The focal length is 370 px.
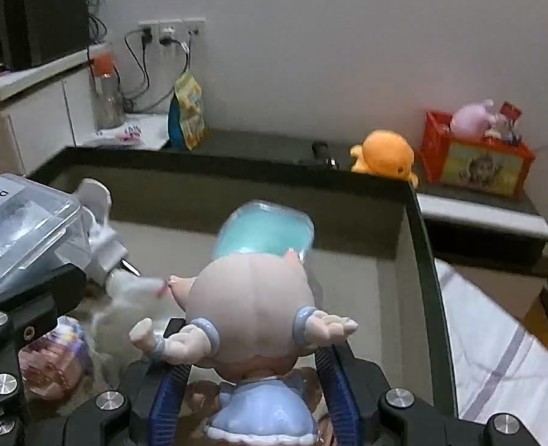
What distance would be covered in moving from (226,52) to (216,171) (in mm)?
979

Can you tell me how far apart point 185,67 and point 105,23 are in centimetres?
35.6

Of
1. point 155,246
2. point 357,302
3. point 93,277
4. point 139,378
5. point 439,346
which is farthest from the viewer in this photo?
point 155,246

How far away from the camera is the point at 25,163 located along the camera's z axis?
2.762 feet

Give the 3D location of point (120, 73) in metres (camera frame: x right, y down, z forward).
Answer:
(-0.533, -0.532, 1.169)

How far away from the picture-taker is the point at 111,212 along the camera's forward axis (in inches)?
11.31

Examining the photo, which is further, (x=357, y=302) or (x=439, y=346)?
(x=357, y=302)

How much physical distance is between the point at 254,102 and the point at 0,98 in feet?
2.536

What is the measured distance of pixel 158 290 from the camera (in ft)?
0.535

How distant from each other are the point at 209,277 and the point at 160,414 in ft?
0.137

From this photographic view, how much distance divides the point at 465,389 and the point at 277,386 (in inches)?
5.42

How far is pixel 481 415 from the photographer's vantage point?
0.157 m

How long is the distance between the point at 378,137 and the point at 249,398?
3.029ft

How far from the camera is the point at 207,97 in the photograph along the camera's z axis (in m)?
1.191

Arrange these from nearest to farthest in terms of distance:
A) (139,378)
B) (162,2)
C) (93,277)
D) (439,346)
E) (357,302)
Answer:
(139,378), (439,346), (93,277), (357,302), (162,2)

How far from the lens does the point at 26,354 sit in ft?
0.456

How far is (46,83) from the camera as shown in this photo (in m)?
0.874

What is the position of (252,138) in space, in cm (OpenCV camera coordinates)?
(-6.7, -27.2, 119.1)

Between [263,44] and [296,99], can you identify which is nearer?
[263,44]

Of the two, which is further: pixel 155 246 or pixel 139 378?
pixel 155 246

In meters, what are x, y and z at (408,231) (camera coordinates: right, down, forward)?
(0.086, 0.005, 0.228)

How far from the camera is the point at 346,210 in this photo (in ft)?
0.851

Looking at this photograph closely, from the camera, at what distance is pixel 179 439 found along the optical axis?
147 millimetres
